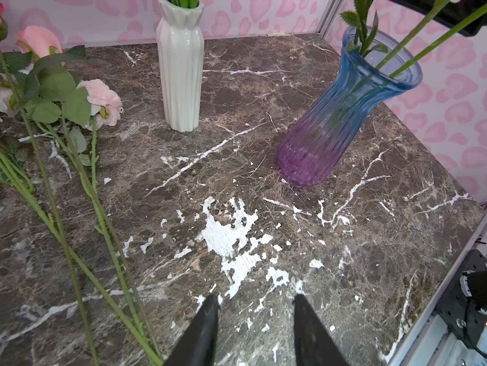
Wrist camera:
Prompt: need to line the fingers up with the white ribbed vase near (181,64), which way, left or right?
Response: left

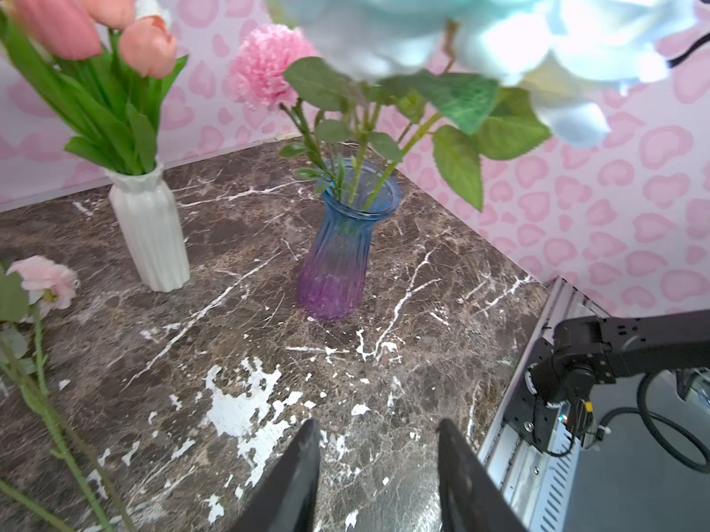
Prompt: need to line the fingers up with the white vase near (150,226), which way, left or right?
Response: left

